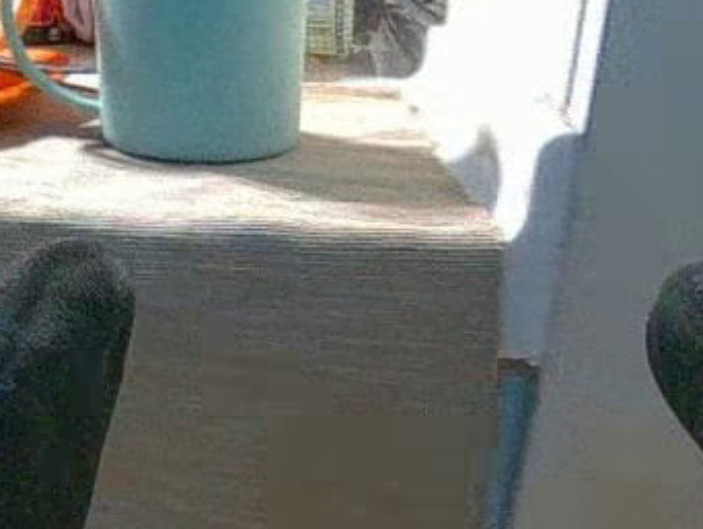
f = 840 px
the point at <319, 342> z-depth: 0.248 meters
sensor-to-point at <568, 412> distance: 0.261 meters
3D distance between the point at <568, 412> and the point at <319, 342>: 0.081 meters
the point at <75, 453> z-depth: 0.080 meters
depth to the point at <467, 348>: 0.249 meters
est. distance the point at <467, 348> to the point at <457, 217>: 0.039 meters
further back: the point at <457, 217> or the point at <48, 361>: the point at <457, 217>
